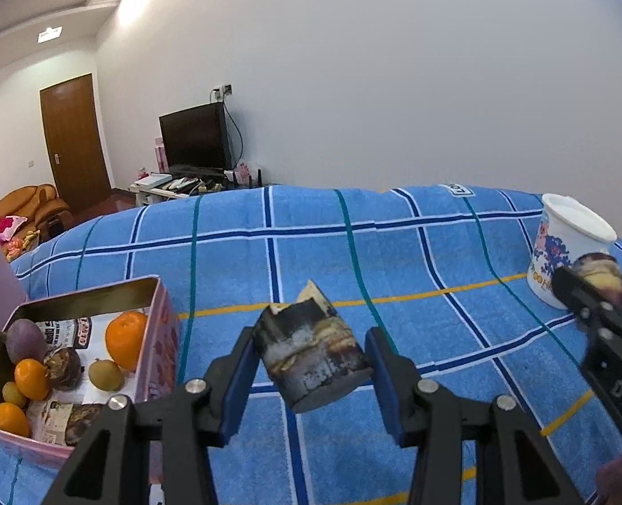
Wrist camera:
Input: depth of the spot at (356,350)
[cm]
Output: 9.3 cm
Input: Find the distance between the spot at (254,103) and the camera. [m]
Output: 1.397 m
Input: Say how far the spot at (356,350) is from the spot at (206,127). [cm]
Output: 176.9 cm
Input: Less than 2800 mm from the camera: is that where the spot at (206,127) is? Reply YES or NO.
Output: YES
